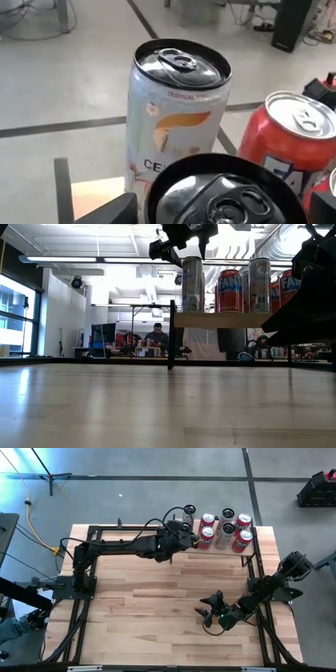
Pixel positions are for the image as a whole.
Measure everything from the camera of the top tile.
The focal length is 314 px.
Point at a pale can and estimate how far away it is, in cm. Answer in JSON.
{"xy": [175, 107], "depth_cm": 15.7}
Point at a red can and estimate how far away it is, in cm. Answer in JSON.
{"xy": [293, 135], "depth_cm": 20.3}
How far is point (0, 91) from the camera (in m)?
1.94
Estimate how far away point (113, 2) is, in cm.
340.9
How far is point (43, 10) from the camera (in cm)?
291.6
